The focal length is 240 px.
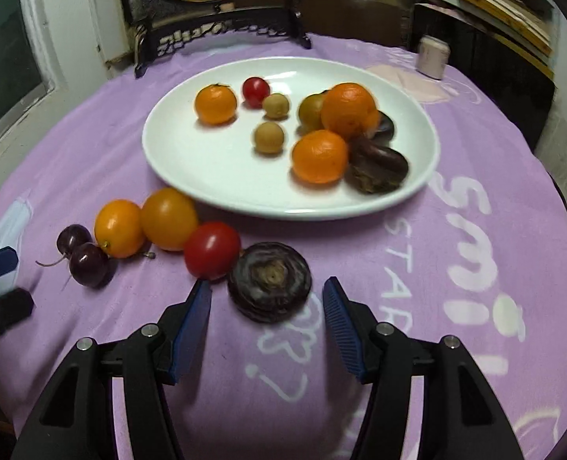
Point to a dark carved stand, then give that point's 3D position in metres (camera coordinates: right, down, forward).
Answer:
(227, 17), at (-0.115, -0.464, 0.365)

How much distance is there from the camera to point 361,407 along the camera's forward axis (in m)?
0.090

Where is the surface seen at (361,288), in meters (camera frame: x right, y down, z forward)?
(0.044, 0.033, 0.127)

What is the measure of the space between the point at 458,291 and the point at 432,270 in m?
0.024

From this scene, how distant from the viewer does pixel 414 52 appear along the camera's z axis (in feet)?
2.495

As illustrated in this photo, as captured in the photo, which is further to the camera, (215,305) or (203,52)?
(203,52)

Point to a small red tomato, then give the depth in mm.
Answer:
[256,91], 205 mm

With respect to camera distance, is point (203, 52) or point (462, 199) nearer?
point (462, 199)

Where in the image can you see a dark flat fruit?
(269, 281)

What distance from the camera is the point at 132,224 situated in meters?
0.120

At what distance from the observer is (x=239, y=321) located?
0.384 feet

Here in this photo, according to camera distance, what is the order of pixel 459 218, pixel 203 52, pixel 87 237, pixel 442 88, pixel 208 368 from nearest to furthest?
pixel 208 368
pixel 87 237
pixel 459 218
pixel 442 88
pixel 203 52

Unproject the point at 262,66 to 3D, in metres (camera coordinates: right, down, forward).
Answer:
(-0.024, -0.202, 0.249)

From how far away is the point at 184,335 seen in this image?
7.8cm

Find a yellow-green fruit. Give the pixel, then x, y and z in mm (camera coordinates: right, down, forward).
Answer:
[311, 110], at (22, -91, 170)

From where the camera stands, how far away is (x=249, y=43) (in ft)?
1.449

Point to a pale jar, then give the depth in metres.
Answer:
[433, 57], 0.318 metres

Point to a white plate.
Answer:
(201, 185)

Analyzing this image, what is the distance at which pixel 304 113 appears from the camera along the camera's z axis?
174 mm

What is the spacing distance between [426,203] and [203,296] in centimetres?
16.5

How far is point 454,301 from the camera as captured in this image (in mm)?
118

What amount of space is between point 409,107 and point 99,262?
0.936 ft

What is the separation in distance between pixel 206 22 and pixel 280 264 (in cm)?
55.7
